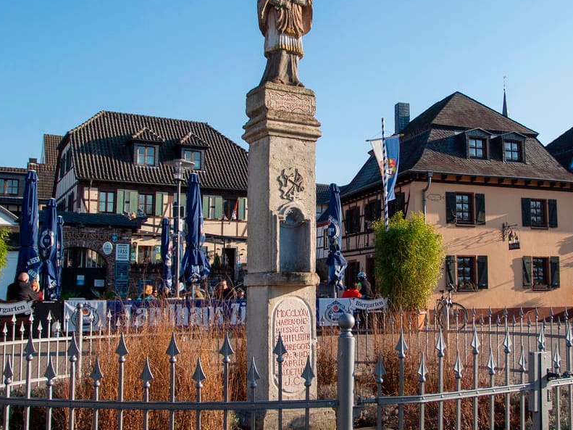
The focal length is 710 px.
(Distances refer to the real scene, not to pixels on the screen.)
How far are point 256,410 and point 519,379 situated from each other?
236 inches

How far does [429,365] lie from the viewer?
24.4ft

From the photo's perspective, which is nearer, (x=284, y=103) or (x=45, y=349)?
(x=284, y=103)

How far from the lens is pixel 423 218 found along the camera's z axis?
79.4 ft

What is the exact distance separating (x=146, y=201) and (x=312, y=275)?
105 ft

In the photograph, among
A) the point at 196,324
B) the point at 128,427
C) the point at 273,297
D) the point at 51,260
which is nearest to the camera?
the point at 128,427

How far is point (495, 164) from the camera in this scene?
30.8m

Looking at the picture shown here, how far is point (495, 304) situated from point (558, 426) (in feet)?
89.4

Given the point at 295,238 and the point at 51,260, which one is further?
the point at 51,260

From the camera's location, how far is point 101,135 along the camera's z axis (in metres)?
39.0

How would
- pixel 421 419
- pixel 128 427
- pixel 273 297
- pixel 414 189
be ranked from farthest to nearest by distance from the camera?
pixel 414 189 > pixel 273 297 > pixel 128 427 > pixel 421 419

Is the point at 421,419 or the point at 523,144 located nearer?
the point at 421,419

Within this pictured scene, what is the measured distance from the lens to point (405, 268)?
821 inches

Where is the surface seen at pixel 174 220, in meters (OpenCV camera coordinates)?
(-3.70, 0.17, 24.54)

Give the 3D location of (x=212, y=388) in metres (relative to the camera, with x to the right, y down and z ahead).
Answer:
(-0.56, 1.36, 5.64)

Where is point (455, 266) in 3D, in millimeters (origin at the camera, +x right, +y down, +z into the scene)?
(7140, 2167, 29237)

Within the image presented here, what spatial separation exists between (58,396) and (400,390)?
4.52 meters

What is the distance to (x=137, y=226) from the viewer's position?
1337 inches

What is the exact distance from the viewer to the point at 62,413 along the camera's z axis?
5939mm

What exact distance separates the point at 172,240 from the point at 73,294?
4853 mm

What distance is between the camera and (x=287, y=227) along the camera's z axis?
6477 mm

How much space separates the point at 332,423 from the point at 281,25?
3.85 m

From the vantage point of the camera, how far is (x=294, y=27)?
6.87 m
